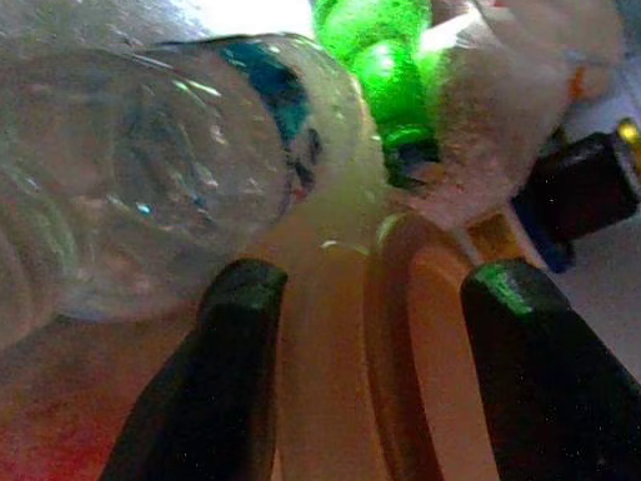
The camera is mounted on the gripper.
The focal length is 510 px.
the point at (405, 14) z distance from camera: 27.5 centimeters
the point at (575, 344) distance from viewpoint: 6.7 centimeters
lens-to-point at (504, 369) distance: 8.0 centimeters
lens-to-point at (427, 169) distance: 25.3 centimeters
